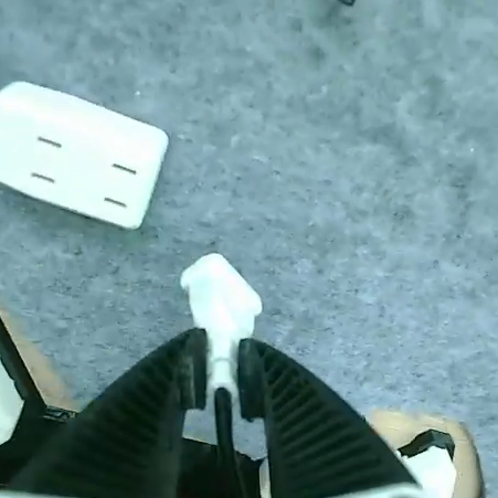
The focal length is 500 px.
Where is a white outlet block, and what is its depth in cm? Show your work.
Pixel: (71, 156)
Opposite edges: (43, 200), (78, 97)
Size in the image = √((78 − 43)² + (200 − 97)²) = 109 px
Physical size ≈ 3.2 cm
Distance from the camera = focal length × physical size ÷ size in the image = 500 × 3.2 ÷ 109 = 14.7 cm
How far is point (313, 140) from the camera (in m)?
0.164
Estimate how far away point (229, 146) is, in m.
0.163
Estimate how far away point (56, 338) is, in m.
0.205
